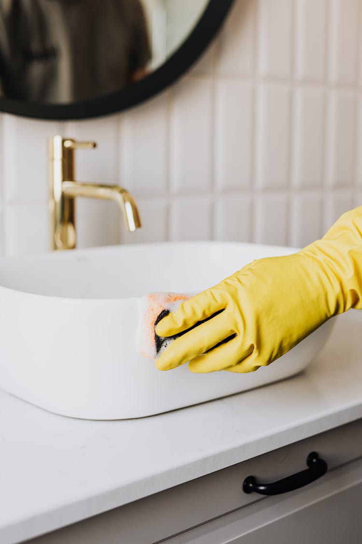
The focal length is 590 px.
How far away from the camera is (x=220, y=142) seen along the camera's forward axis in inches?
44.6

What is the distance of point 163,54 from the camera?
1007mm

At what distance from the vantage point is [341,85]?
51.2 inches

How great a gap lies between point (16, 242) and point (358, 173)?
0.82m

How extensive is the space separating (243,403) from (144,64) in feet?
2.12

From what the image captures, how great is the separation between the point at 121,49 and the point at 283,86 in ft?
1.25

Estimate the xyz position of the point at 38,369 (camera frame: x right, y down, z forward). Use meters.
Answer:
(-0.12, 0.08, 0.50)

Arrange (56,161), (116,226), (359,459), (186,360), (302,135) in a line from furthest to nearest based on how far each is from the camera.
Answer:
(302,135)
(116,226)
(56,161)
(359,459)
(186,360)

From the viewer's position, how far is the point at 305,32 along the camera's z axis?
1.22 metres

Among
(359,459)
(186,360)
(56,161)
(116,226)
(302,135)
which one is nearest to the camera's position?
(186,360)

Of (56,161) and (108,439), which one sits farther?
(56,161)

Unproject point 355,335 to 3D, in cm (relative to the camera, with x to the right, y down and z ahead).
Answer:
(24, 9, 81)

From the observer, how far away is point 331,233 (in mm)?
598

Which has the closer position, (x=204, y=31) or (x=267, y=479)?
(x=267, y=479)

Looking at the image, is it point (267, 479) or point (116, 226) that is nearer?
point (267, 479)

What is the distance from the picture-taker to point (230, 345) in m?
0.48

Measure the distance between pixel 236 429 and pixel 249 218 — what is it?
724mm

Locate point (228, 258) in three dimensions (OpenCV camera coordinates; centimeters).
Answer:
(7, -2, 89)

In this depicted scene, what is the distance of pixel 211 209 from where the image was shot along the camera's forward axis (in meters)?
1.14

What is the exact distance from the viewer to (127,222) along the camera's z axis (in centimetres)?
76

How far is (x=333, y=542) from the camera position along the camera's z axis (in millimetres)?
612

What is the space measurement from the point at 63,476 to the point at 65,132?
653 millimetres

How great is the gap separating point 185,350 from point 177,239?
0.65m
